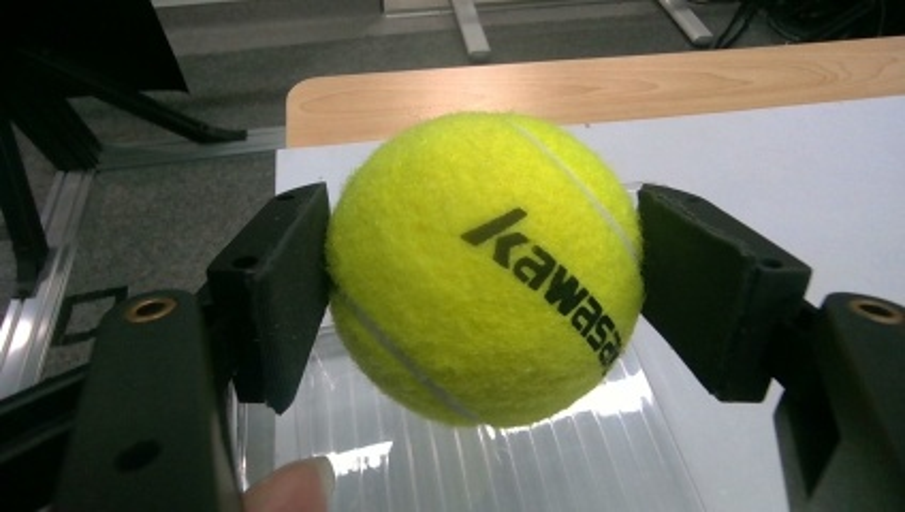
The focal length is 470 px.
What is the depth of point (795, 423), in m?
0.069
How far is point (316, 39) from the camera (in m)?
1.516
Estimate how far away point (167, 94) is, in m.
1.312
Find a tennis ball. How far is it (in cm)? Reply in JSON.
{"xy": [485, 231], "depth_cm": 6.7}
